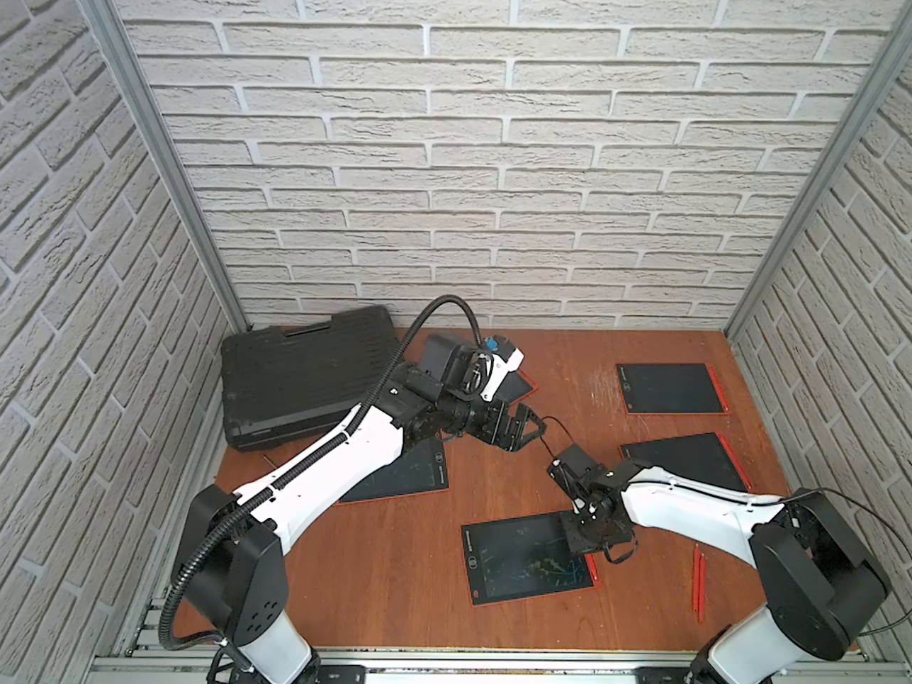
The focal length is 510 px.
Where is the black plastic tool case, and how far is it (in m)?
(293, 379), 1.064 m
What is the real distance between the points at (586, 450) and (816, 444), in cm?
43.1
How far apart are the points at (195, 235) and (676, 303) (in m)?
1.065
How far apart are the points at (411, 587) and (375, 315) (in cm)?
58.9
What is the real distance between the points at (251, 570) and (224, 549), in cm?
8.2
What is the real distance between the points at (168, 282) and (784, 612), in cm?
105.5
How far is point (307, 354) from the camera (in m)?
1.144
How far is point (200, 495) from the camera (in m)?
0.461
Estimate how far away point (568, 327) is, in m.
1.259
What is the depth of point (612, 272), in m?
1.152
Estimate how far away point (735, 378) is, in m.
1.159
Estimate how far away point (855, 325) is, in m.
0.881
